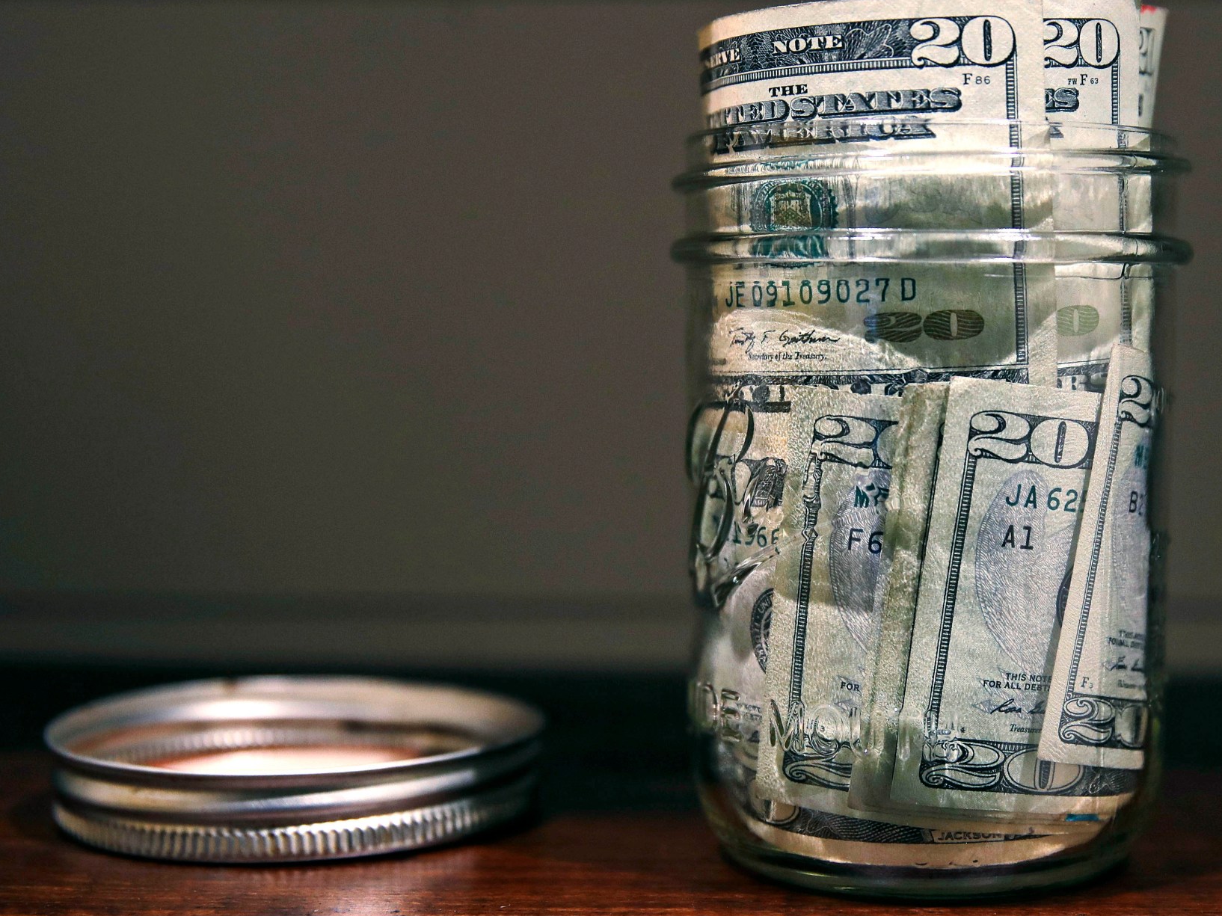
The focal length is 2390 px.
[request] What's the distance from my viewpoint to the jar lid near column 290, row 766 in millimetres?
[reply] 448 millimetres or so.
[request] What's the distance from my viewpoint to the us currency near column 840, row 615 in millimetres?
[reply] 370 millimetres or so.
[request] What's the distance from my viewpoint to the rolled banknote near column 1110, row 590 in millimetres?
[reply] 374 millimetres or so.
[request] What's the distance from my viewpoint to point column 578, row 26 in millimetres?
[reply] 569 millimetres or so.
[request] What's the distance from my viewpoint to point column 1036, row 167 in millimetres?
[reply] 371 millimetres or so.
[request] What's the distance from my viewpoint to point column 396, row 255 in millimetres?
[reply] 577 millimetres or so.
